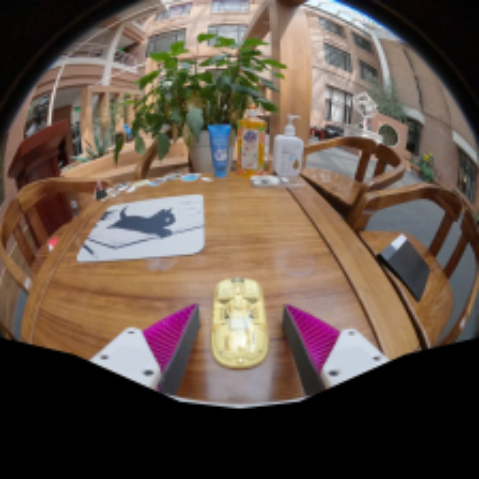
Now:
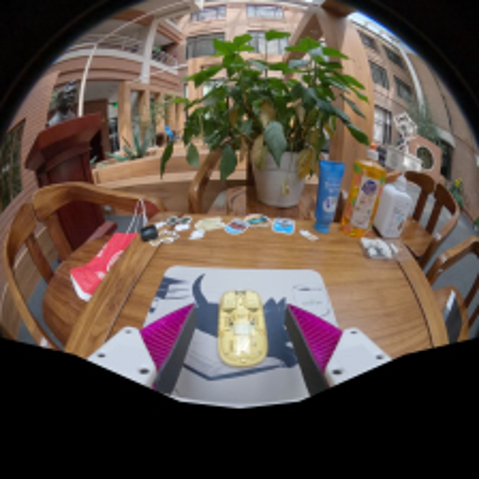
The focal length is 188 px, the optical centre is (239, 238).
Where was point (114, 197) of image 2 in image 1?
[79, 184]
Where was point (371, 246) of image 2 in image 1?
[257, 179]
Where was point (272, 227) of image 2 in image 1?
[182, 179]
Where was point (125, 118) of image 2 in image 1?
[86, 121]
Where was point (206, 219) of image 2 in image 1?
[139, 182]
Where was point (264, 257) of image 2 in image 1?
[168, 193]
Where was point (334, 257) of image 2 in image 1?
[221, 188]
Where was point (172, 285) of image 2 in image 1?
[109, 214]
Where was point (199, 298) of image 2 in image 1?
[123, 215]
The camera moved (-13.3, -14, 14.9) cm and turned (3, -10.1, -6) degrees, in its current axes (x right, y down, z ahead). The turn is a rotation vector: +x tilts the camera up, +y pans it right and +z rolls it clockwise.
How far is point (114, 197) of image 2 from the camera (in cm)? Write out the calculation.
Same point in image 1: (79, 184)
Lens distortion: too large to triangulate
Depth ≈ 58.6 cm
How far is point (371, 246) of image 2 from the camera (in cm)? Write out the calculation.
Same point in image 1: (257, 179)
Lens distortion: too large to triangulate
Depth ≈ 32.9 cm
